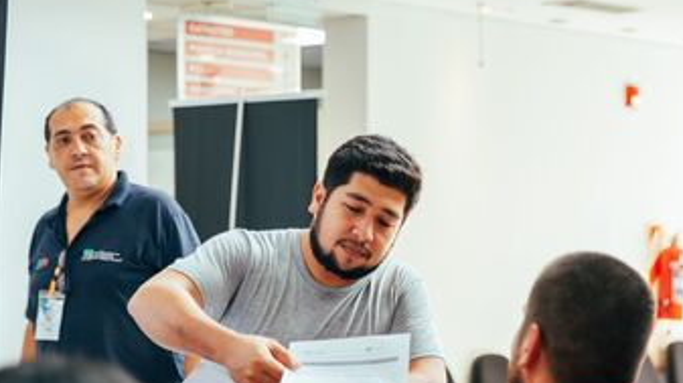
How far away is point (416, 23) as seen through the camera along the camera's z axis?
9.04 metres

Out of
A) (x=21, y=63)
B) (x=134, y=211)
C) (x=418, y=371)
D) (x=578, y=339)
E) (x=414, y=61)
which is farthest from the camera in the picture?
(x=414, y=61)

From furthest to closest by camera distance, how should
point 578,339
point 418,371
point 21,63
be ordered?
point 21,63, point 418,371, point 578,339

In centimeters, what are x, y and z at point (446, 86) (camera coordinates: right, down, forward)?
(60, -60, 920)

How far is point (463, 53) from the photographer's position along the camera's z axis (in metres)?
9.31

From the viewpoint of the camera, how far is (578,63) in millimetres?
10070

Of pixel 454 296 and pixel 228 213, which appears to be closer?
pixel 228 213

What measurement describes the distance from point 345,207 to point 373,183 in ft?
0.26

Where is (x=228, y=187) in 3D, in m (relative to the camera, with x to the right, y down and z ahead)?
(-0.52, -0.02, 7.40)

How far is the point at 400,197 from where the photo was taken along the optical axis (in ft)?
11.0

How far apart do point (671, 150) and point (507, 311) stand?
1.99 meters

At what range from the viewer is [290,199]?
715 cm

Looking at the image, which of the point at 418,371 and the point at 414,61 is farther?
the point at 414,61

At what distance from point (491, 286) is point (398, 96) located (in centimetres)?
137

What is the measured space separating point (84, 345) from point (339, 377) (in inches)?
91.0

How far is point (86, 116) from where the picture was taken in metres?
5.15

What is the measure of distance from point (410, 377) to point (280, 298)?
0.36m

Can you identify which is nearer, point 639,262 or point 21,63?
point 21,63

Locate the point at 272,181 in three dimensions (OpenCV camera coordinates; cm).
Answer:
(-31, -5, 724)

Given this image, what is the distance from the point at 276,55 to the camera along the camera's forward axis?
8.26 meters

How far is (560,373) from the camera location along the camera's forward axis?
221 cm

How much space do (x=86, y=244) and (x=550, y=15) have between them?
4.91 metres

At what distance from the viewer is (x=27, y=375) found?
1.11 meters
